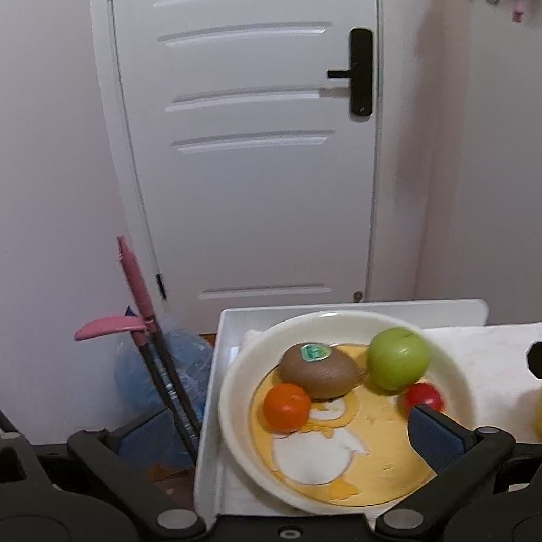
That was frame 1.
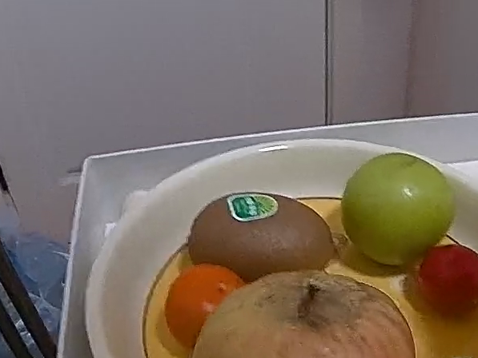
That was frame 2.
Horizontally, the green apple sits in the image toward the right.
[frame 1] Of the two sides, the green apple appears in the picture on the right.
